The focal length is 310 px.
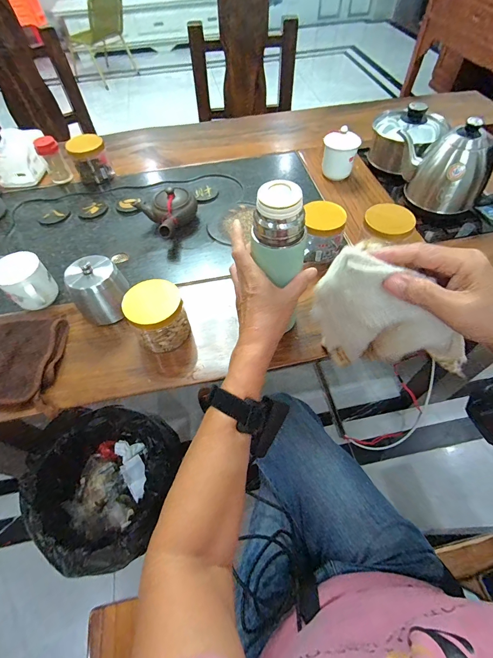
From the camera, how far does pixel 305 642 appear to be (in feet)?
1.033

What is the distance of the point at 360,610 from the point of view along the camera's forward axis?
0.342m

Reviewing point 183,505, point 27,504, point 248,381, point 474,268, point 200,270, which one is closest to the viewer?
point 474,268

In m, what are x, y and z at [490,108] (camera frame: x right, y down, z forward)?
(0.726, -0.656, 0.936)

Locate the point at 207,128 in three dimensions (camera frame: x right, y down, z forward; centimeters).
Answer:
(-11.2, -58.4, 91.6)

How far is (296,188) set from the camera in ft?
1.103

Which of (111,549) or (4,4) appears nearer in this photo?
(111,549)

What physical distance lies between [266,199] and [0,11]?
58.82 inches

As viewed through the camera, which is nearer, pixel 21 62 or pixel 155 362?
pixel 155 362

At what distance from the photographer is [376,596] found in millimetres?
365

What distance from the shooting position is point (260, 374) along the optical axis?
358 millimetres

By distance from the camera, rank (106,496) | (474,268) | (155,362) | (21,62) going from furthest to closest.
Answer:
(21,62) → (106,496) → (155,362) → (474,268)

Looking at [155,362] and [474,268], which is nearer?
[474,268]

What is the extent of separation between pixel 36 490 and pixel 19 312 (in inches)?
16.66

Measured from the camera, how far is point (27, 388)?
0.445 m

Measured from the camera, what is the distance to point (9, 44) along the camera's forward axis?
114.1 centimetres

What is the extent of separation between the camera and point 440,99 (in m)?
1.066

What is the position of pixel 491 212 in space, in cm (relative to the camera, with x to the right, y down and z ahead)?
(50.5, -24.0, 64.9)

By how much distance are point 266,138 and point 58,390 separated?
807 mm

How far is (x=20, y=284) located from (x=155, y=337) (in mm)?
242

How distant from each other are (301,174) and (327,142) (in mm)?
80

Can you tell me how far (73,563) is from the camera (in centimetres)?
62.8

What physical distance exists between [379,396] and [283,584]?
2.860ft
